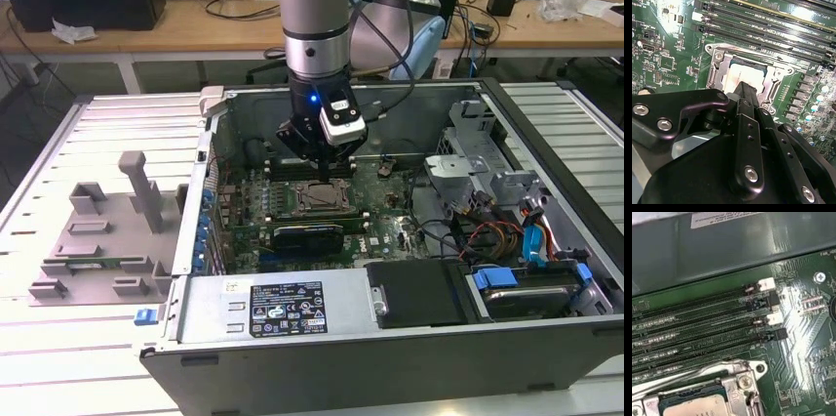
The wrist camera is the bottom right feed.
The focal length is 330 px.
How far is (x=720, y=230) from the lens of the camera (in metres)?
0.116

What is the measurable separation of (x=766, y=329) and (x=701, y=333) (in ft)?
0.133

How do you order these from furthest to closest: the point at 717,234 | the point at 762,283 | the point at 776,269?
the point at 776,269 > the point at 762,283 > the point at 717,234

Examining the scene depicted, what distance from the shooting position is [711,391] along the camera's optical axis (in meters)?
0.198

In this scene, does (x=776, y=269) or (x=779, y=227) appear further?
(x=776, y=269)

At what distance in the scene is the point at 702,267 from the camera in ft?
0.574

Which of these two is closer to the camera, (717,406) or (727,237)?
(727,237)

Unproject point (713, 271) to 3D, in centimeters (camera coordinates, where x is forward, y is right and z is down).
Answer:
(19.9, -1.3, -2.5)

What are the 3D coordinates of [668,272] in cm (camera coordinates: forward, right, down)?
(16.3, -3.3, -2.0)

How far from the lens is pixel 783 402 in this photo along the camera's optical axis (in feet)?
0.695

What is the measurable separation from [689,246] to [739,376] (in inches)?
4.05

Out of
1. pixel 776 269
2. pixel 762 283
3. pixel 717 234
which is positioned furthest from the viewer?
pixel 776 269

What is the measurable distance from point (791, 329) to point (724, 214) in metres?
0.130

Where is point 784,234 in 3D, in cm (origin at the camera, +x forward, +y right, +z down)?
(15.1, 2.2, -3.5)

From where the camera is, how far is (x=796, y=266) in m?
0.218

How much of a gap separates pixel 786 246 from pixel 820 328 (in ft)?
0.215

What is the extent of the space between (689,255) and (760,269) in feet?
0.268

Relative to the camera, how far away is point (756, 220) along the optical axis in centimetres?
11.5

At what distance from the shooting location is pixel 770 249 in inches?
7.04

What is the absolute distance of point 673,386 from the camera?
0.197 metres

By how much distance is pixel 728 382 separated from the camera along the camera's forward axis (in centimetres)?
20.0

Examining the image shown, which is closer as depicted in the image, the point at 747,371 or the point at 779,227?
the point at 779,227

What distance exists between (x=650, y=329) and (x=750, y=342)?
0.207ft
